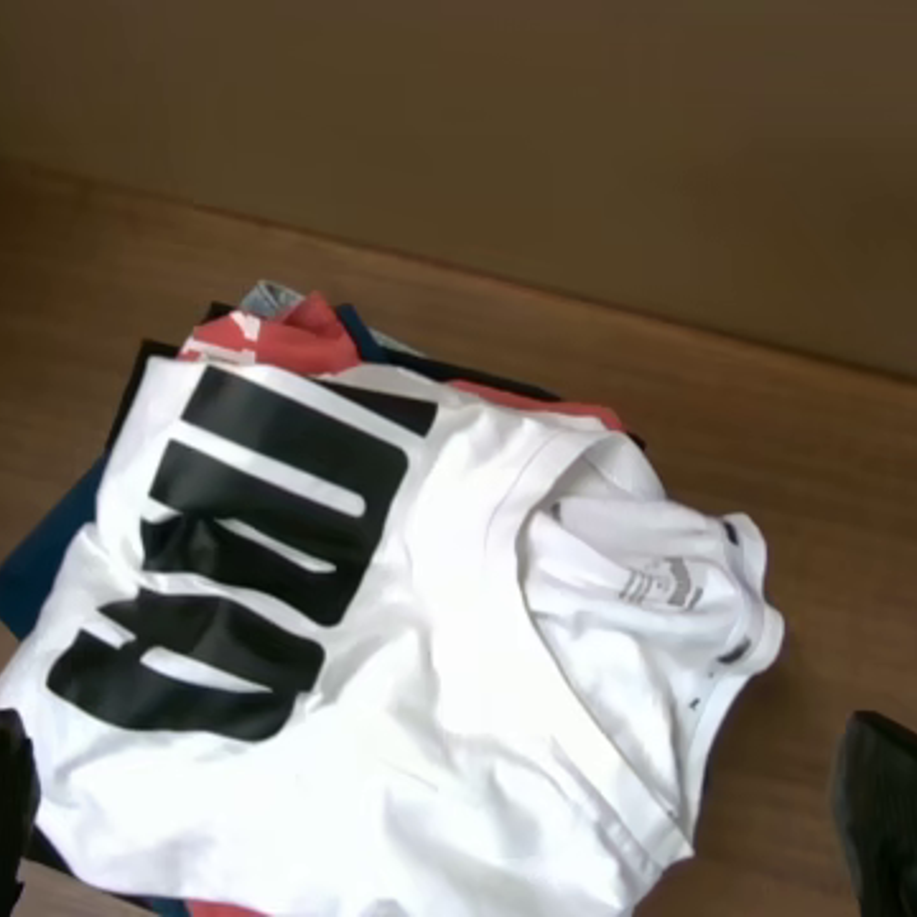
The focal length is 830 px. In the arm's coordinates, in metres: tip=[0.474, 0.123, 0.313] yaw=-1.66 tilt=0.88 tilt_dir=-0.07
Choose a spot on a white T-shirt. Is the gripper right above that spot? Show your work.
White T-shirt: pixel (390, 666)
Where the gripper would land: (443, 806)
Gap right in the image ≈ -0.018 m
Gap up in the image ≈ 0.043 m
Image right, in the arm's axes = (cos(yaw), sin(yaw)) = (cos(-1.66), sin(-1.66)) = (-0.089, -0.996)
Image up, in the arm's axes = (-sin(yaw), cos(yaw)) = (0.996, -0.089)
Move = gap right × image right + gap up × image up = -0.018 × (-0.089, -0.996) + 0.043 × (0.996, -0.089) = (0.044, 0.014) m
Goal = tip + move = (0.474, 0.123) + (0.044, 0.014) = (0.518, 0.137) m
Length of the move = √(0.044² + 0.014²) = 0.046 m
Lined up (within 0.02 m)? 0.046 ≥ 0.02, so no
